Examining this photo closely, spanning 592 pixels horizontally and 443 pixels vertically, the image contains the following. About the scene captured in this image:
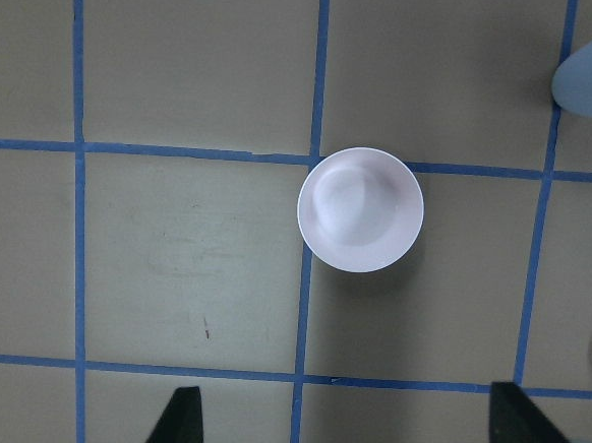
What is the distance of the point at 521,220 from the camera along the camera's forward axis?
0.488 m

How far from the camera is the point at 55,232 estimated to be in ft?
1.668

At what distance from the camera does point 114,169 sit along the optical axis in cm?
49.2

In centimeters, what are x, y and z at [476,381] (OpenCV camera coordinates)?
(20.2, 17.9, 52.4)

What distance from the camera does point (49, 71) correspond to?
475 millimetres

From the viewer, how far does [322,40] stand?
1.505ft

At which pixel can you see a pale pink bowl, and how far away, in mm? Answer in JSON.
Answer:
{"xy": [360, 209], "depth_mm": 485}

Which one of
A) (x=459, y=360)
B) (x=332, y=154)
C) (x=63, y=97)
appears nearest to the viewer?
(x=332, y=154)

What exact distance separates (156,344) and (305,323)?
167 millimetres

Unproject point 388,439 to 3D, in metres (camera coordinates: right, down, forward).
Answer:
(0.105, 0.250, 0.540)

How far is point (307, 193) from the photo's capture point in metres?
0.467

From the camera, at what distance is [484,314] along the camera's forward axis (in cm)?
51.0

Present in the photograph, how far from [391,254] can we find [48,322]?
1.242 ft

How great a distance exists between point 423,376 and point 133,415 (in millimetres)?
329

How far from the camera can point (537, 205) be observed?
48.4 centimetres

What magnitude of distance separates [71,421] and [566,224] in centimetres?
58.7

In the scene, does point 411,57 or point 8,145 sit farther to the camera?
point 8,145

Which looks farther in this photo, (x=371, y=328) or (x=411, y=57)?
(x=371, y=328)
